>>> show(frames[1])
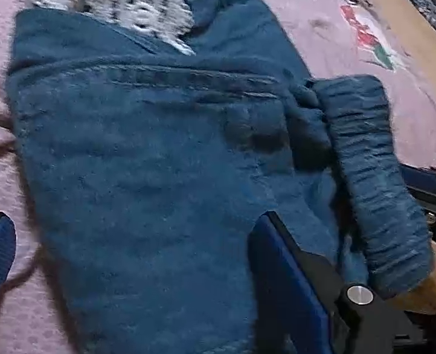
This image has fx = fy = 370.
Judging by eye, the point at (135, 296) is 3.9 inches from the camera.
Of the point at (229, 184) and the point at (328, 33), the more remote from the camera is the point at (328, 33).
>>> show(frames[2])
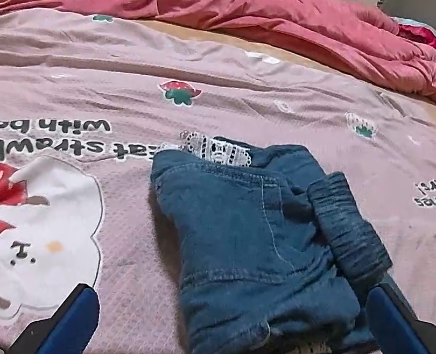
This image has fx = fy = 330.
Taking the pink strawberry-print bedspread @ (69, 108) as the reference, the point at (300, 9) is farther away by 21.3 inches.
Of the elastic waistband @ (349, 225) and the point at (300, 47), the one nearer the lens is the elastic waistband @ (349, 225).
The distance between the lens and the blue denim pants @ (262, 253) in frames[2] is 7.9 inches.
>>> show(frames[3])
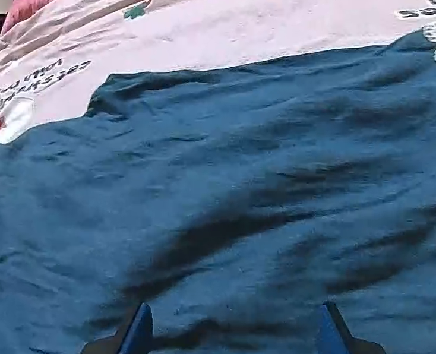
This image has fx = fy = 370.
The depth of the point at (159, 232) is 6.6 inches.
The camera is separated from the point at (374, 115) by 6.2 inches.
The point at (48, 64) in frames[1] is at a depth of 4.3 inches.
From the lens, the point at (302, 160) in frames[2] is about 13.4 inches away.
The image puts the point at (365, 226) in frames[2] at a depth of 8.0 inches.
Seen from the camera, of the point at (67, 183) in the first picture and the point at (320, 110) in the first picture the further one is the point at (320, 110) in the first picture.
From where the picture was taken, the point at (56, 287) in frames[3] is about 7.0 inches away.
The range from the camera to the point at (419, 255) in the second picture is 12.1 inches.
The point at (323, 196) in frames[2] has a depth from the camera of 9.5 inches.
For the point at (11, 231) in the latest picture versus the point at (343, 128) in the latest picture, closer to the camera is the point at (343, 128) in the latest picture.
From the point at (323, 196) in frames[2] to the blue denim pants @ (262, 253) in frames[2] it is 2.9 inches.
